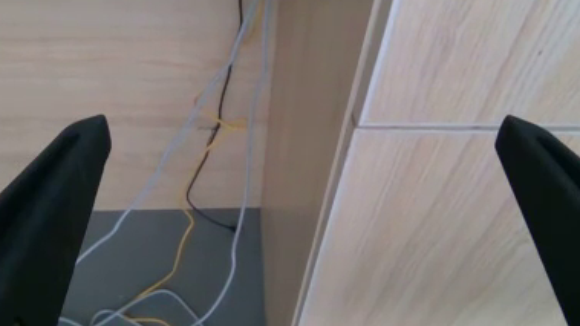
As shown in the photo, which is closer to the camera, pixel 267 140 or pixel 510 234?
pixel 510 234

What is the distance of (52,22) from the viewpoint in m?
0.87

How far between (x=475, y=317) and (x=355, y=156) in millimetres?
419

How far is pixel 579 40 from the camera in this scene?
0.33m

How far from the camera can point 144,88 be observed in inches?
39.17

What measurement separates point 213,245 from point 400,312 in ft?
2.23

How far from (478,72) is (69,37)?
2.561 ft

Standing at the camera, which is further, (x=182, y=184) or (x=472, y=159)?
(x=182, y=184)

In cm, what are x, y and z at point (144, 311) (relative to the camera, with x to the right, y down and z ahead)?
(-33.2, 34.1, 114.8)

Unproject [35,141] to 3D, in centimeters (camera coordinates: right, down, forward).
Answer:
(-55.7, -4.6, 108.4)

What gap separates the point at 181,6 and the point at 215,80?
17.3 cm

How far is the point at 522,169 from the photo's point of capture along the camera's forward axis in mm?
132

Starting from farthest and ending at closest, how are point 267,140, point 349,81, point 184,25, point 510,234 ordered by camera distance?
point 267,140 > point 184,25 > point 510,234 > point 349,81

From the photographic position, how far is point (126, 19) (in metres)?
0.88

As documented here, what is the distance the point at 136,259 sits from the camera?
122.2 centimetres

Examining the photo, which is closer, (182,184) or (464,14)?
(464,14)

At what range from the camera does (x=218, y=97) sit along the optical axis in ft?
3.36

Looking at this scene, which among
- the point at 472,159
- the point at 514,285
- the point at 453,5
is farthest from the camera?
the point at 514,285

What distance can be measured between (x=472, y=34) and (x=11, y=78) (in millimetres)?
918

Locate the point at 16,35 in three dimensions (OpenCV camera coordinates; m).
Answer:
(-0.493, -0.228, 0.882)

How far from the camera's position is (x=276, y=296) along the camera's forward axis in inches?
34.98

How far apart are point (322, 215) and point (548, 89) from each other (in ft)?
0.70

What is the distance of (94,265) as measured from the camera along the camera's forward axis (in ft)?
3.96
